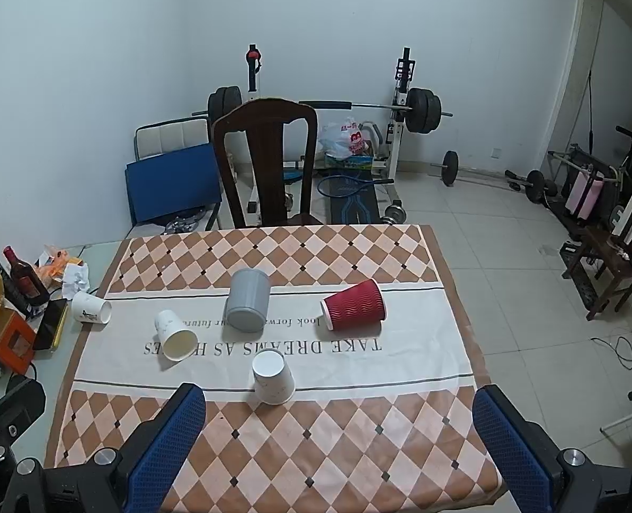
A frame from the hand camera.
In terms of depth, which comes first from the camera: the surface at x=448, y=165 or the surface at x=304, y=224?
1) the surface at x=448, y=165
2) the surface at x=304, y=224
2)
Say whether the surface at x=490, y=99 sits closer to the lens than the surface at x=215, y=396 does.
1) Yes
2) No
2)
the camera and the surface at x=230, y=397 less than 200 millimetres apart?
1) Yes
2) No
2)
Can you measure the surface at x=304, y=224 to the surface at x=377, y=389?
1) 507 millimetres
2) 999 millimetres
2)
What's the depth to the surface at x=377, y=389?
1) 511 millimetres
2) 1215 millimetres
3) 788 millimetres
1)
